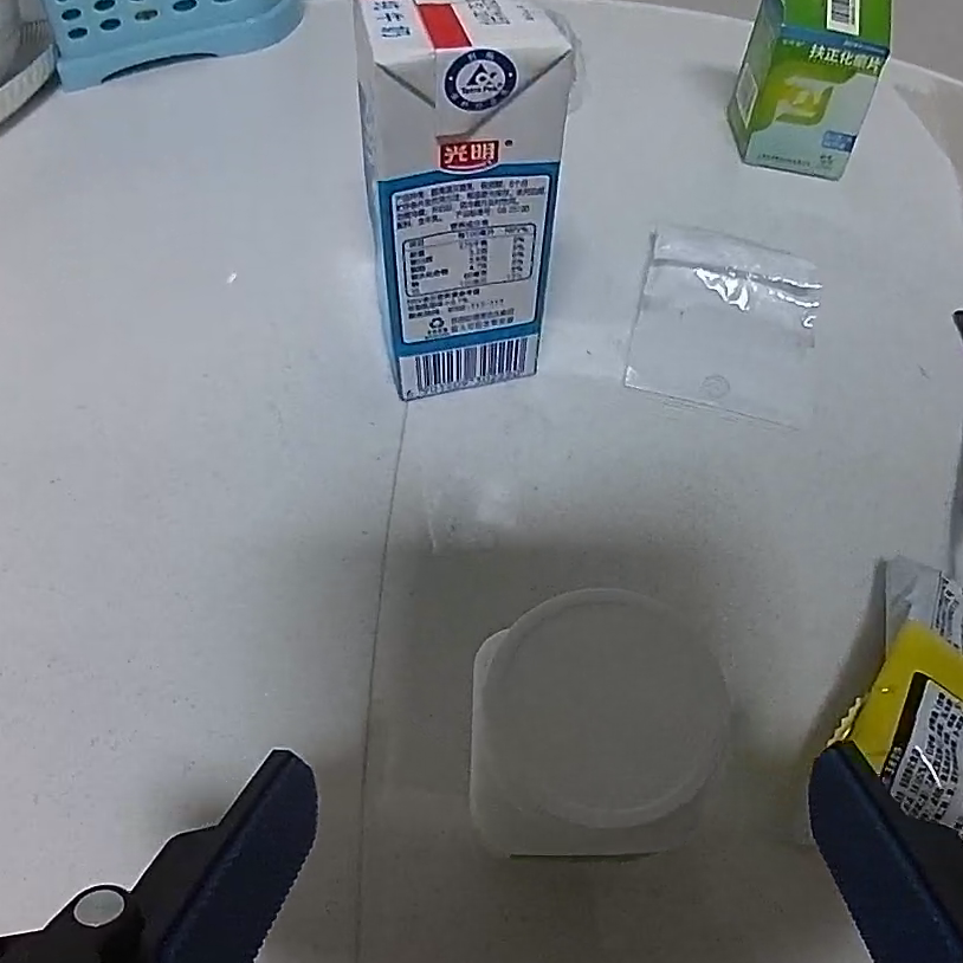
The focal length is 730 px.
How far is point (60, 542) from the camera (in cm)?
17.6
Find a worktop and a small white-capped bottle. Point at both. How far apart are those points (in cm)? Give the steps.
Worktop: at (96, 509), depth ≈ 18.1 cm
Small white-capped bottle: at (599, 728), depth ≈ 10.2 cm
Offset in the image plane ≈ 14.7 cm
Depth offset = 18.1 - 10.2 = 7.9 cm
Total distance = √(offset in the image plane² + depth offset²) = √(14.7² + 7.9²) = 16.7 cm
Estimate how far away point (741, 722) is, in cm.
17.2
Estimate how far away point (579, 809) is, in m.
0.097
